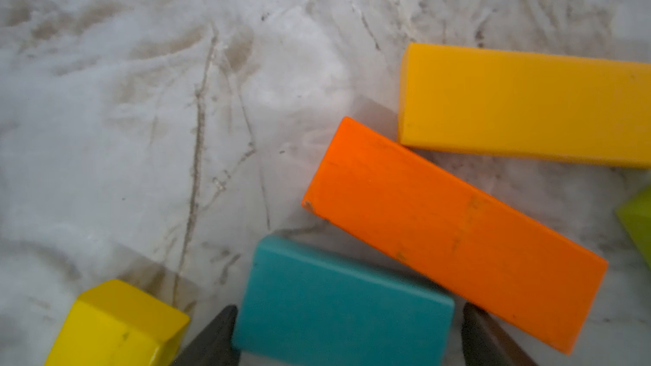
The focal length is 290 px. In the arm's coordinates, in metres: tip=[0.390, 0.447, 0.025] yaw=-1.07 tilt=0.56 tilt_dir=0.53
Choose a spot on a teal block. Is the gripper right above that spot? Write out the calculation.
Teal block: at (339, 324)
Spot straight below the gripper: (355, 321)
Error right in the picture ≈ -0.004 m
Error up in the picture ≈ 0.005 m
Picture right, in the arm's axes = (cos(yaw), sin(yaw)) = (cos(-1.07), sin(-1.07)) = (0.480, -0.877)
Picture up, in the arm's axes = (-sin(yaw), cos(yaw)) = (0.877, 0.480)
Move = error right × picture right + error up × picture up = -0.004 × (0.480, -0.877) + 0.005 × (0.877, 0.480) = (0.002, 0.006) m
Goal = tip + move = (0.390, 0.447) + (0.002, 0.006) = (0.392, 0.453) m
Length of the move = √(0.002² + 0.006²) = 0.006 m
Lined up (within 0.02 m)? 0.006 < 0.02, so yes
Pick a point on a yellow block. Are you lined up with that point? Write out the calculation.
Yellow block: at (110, 346)
Spot straight below the gripper: (355, 321)
Error right in the picture ≈ -0.070 m
Error up in the picture ≈ -0.001 m
Picture right, in the arm's axes = (cos(yaw), sin(yaw)) = (cos(-1.07), sin(-1.07)) = (0.480, -0.877)
Picture up, in the arm's axes = (-sin(yaw), cos(yaw)) = (0.877, 0.480)
Move = error right × picture right + error up × picture up = -0.070 × (0.480, -0.877) + (-0.001) × (0.877, 0.480) = (-0.034, 0.061) m
Goal = tip + move = (0.390, 0.447) + (-0.034, 0.061) = (0.356, 0.508) m
Length of the move = √((-0.034)² + 0.061²) = 0.070 m
Lined up (within 0.02 m)? 0.070 ≥ 0.02, so no
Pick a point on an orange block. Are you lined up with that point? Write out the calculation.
Orange block: at (452, 234)
Spot straight below the gripper: (355, 321)
Error right in the picture ≈ 0.029 m
Error up in the picture ≈ 0.028 m
Picture right, in the arm's axes = (cos(yaw), sin(yaw)) = (cos(-1.07), sin(-1.07)) = (0.480, -0.877)
Picture up, in the arm's axes = (-sin(yaw), cos(yaw)) = (0.877, 0.480)
Move = error right × picture right + error up × picture up = 0.029 × (0.480, -0.877) + 0.028 × (0.877, 0.480) = (0.038, -0.012) m
Goal = tip + move = (0.390, 0.447) + (0.038, -0.012) = (0.428, 0.435) m
Length of the move = √(0.038² + (-0.012)²) = 0.040 m
Lined up (within 0.02 m)? 0.040 ≥ 0.02, so no
